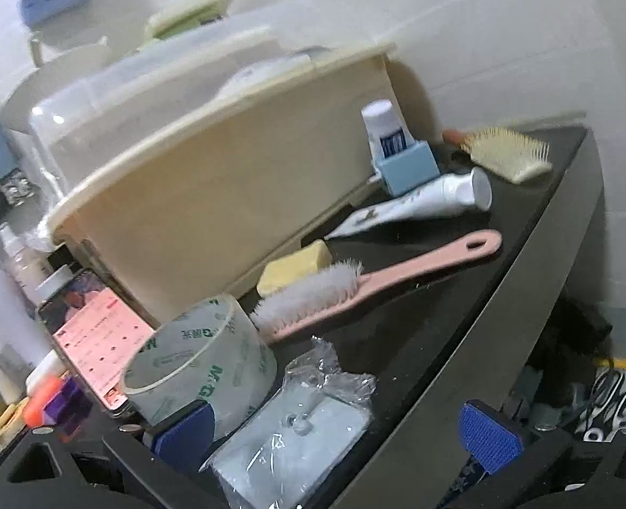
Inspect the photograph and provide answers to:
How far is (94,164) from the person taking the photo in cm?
32.5

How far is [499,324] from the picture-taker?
0.193 m

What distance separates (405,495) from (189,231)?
25.3 cm

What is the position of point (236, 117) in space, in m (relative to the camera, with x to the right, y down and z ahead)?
(-0.065, -0.117, 0.320)

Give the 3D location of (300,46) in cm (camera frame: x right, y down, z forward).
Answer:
(-2.1, -29.3, 50.7)

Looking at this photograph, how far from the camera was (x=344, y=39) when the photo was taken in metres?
0.501

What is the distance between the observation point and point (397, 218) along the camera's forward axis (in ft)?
0.995

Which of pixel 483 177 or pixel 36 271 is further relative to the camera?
pixel 36 271

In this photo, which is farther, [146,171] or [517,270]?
[146,171]

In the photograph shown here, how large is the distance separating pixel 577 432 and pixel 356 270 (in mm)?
350

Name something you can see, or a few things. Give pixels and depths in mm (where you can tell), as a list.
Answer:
- white tube [418, 205]: 286 mm
- tape roll [201, 360]: 181 mm
- soap bar [295, 269]
- big beige tub [231, 189]: 335 mm
- pink card [97, 333]: 295 mm
- hairbrush [509, 154]: 296 mm

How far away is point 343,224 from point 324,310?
15.0 cm

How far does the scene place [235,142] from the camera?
327mm

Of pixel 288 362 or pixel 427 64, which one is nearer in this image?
pixel 288 362

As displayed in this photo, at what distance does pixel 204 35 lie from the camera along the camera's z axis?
376mm

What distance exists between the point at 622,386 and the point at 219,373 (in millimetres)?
475

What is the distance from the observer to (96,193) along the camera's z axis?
0.819 feet

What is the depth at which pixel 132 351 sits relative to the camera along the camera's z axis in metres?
0.282
